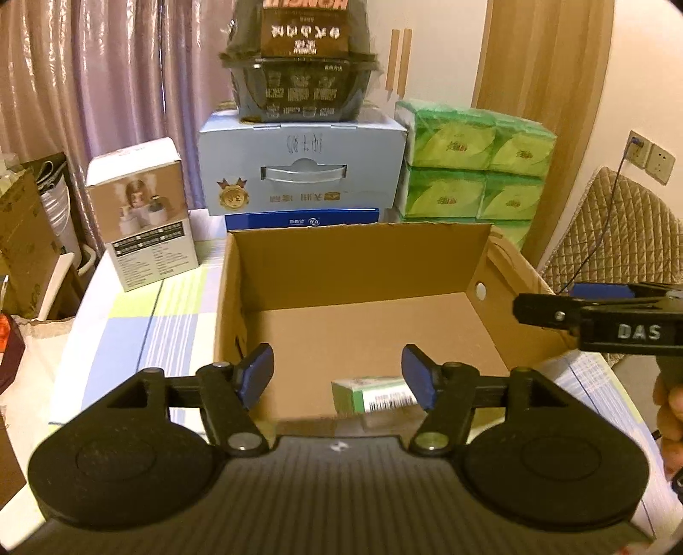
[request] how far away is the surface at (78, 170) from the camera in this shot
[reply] 39.9 inches from the camera.
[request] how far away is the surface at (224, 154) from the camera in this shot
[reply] 14.4 inches from the camera.
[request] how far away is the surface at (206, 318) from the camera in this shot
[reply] 15.7 inches from the camera.
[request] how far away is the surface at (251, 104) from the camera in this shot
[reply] 13.9 inches from the camera.
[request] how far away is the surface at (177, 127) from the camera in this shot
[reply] 43.8 inches from the camera.
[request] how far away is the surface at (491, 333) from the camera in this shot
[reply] 15.9 inches from the camera.
